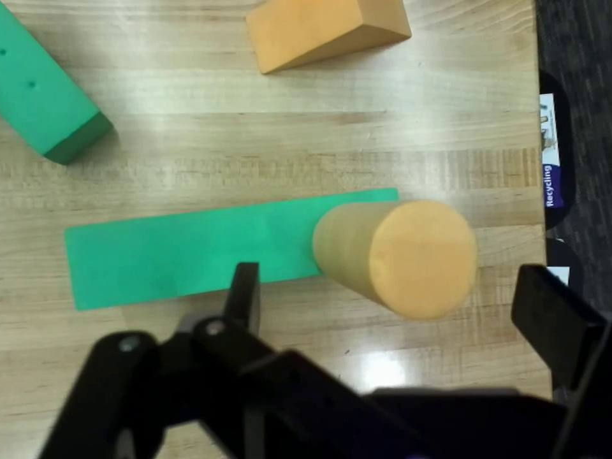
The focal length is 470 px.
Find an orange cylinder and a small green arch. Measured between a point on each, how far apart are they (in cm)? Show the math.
Orange cylinder: at (424, 258), depth ≈ 14.3 cm
Small green arch: at (21, 83), depth ≈ 23.0 cm
Offset in the image plane ≈ 19.3 cm
Depth offset = 23.0 − 14.3 = 8.7 cm
Distance = √(offset in the image plane² + depth offset²) = √(19.3² + 8.7²) = 21.2 cm
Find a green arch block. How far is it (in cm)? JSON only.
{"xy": [181, 252], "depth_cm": 20.6}
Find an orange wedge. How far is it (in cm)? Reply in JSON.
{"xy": [333, 31], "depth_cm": 25.4}
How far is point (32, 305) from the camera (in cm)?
26.6
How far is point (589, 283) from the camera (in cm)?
150.0
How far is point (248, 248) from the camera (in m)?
0.210
